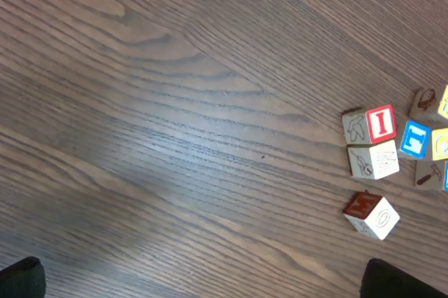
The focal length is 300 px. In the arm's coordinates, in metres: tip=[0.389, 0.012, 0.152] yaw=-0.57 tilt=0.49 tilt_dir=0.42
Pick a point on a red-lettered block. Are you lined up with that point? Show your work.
Red-lettered block: at (370, 213)
Spot straight below the gripper: (142, 199)
Error right in the image ≈ 0.201 m
Error up in the image ≈ -0.016 m
Image right, in the arm's axes = (cos(yaw), sin(yaw)) = (cos(-0.57), sin(-0.57)) = (0.842, -0.540)
Image up, in the arm's axes = (-sin(yaw), cos(yaw)) = (0.540, 0.842)
Move = error right · image right + error up · image up = 0.201 · (0.842, -0.540) + (-0.016) · (0.540, 0.842) = (0.161, -0.122) m
Target = tip + move = (0.389, 0.012) + (0.161, -0.122) = (0.550, -0.110) m
Length of the move = √(0.161² + (-0.122)²) = 0.202 m
Lined up (within 0.02 m)? 0.202 ≥ 0.02, so no
